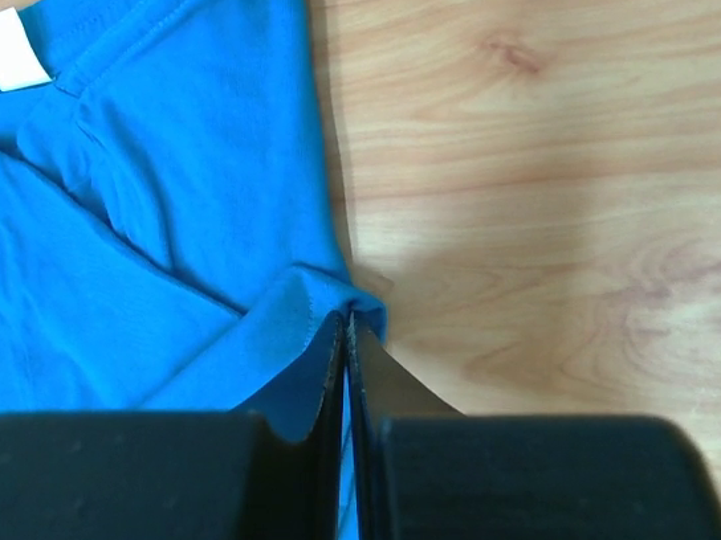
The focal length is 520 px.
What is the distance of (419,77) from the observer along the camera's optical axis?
5.08 inches

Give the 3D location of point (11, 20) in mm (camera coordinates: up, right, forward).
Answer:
(84, -117, 166)

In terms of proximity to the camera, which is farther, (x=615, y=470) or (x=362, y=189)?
(x=362, y=189)

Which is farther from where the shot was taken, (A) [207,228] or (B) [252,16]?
(A) [207,228]

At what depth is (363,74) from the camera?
5.28 inches

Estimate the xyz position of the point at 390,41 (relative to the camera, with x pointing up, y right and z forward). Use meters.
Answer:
(0.058, 0.008, 0.130)

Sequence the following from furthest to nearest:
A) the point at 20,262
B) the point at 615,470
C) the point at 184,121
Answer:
1. the point at 20,262
2. the point at 184,121
3. the point at 615,470

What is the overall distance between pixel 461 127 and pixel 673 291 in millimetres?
63

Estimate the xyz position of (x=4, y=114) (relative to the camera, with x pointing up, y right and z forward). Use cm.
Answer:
(5.6, -12.8, 17.9)

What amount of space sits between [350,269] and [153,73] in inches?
3.36

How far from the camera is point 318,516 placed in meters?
0.062

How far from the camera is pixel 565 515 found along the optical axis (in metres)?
0.031

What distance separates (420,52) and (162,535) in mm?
123

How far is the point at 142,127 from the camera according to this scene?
0.161 metres

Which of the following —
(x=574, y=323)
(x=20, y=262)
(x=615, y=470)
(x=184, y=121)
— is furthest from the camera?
(x=20, y=262)

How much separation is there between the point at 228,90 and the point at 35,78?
0.078 meters

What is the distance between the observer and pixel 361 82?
0.135 metres

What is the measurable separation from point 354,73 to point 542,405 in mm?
101

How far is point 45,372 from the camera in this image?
0.206m

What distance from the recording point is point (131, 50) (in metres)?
0.154

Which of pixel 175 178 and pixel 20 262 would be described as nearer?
pixel 175 178

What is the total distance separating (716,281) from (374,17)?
0.103 metres

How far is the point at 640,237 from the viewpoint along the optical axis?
0.119 metres
